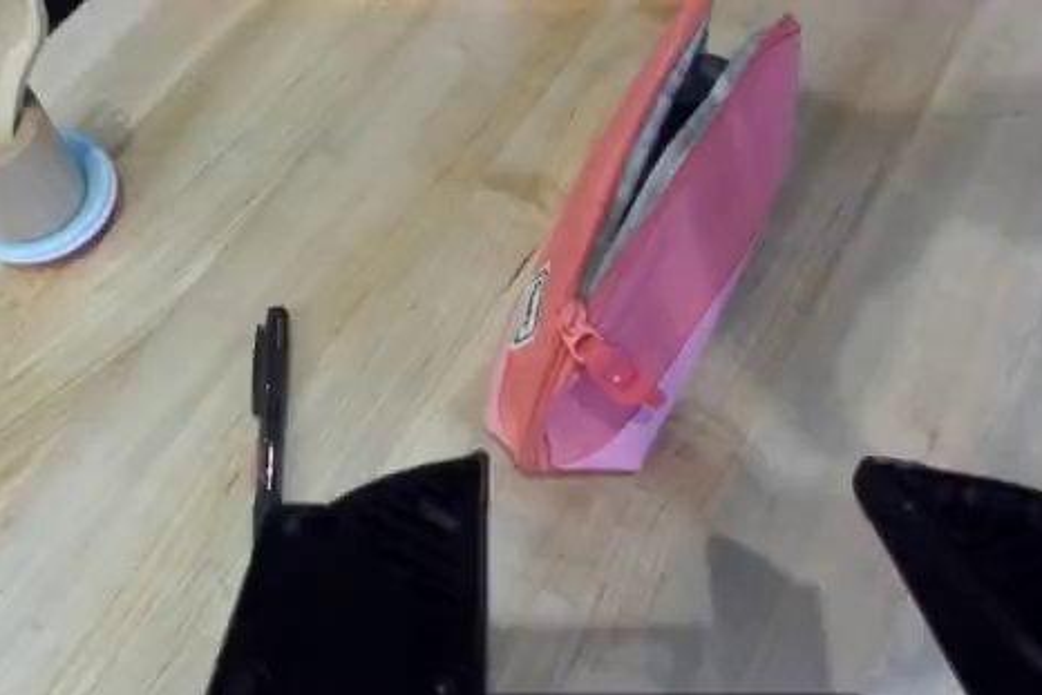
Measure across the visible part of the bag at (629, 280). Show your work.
Physical size ≈ 20.5 cm
Edges: (533, 473), (749, 42)
Apparent size = √((749 − 533)² + (473 − 42)²) = 482 px
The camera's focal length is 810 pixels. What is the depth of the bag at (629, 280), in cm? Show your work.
Distance = focal length × physical size / apparent size = 810 × 20.5 / 482 = 34.5 cm
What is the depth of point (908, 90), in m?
0.448
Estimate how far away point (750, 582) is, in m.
0.356
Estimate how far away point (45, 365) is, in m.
0.399
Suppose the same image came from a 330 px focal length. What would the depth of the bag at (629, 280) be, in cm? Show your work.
Distance = focal length × physical size / apparent size = 330 × 20.5 / 482 = 14.0 cm
